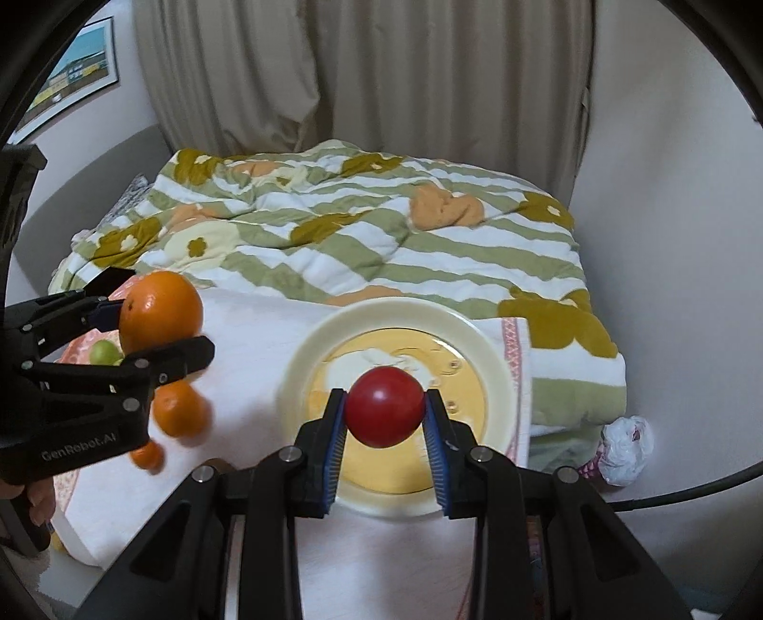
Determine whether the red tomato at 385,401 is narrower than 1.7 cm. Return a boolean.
false
